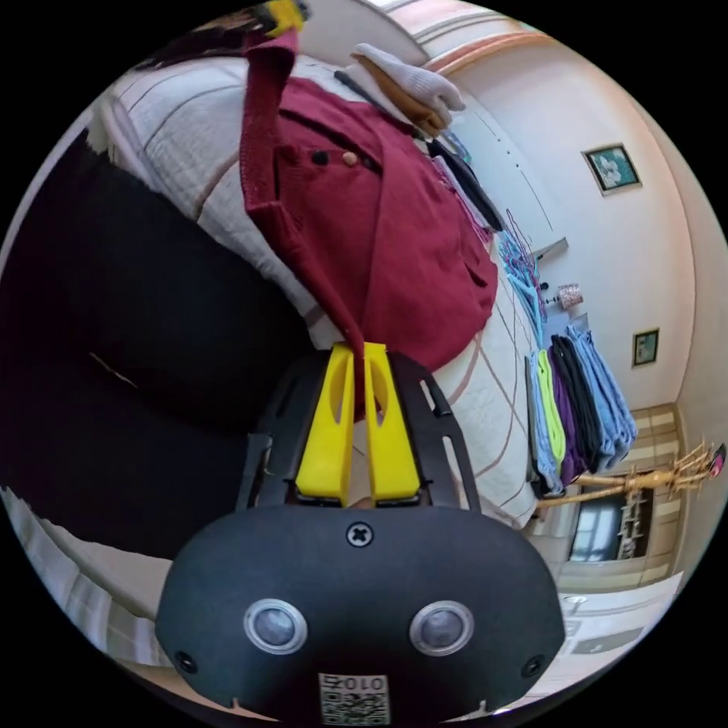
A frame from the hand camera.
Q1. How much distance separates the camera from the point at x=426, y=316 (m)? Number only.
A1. 0.225

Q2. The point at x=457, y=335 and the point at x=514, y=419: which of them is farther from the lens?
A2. point at x=514, y=419

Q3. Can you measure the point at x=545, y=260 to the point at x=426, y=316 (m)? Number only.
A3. 2.596

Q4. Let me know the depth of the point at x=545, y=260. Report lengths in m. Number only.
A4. 1.664

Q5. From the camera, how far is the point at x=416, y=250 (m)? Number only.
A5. 0.226

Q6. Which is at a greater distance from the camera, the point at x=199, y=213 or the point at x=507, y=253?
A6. point at x=507, y=253

